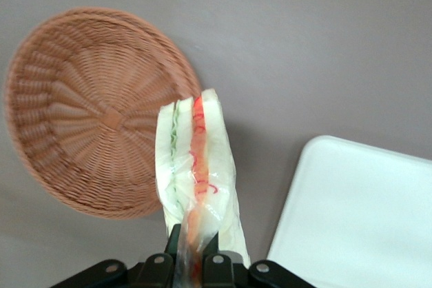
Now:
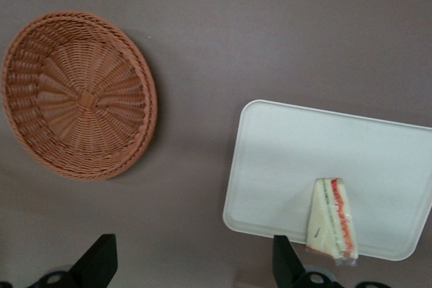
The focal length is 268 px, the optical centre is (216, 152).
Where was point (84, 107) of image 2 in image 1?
[107, 126]
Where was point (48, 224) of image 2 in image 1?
[51, 256]
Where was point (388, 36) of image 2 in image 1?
out of view
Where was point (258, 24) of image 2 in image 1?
[338, 44]
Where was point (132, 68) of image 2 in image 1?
[174, 84]
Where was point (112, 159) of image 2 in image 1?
[138, 192]
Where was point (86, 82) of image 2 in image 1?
[113, 97]
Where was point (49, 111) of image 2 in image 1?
[63, 127]
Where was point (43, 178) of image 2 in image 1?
[49, 204]
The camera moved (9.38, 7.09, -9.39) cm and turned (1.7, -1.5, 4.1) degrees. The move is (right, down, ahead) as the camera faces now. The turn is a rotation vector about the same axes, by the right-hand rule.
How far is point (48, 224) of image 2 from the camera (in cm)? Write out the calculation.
In image 1: (51, 256)
Lens distortion: small
With the camera's turn undone = (51, 256) rotated by (-1.7, 1.5, -4.1) degrees = (67, 275)
Disparity in y = 275 - 224 = 51 px
Pixels from centre = 275 - 152 = 123 px
Depth = (focal length × move down - pixels from centre × move ahead) / disparity = (268 × 7.09 - 123 × (-9.39)) / 51 = (1900.12 - (-1154.97)) / 51 = 3055.09 / 51 = 59.9 cm
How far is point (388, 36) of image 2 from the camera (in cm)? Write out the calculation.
In image 1: out of view, so can't triangulate
Depth ≈ 44.0 cm
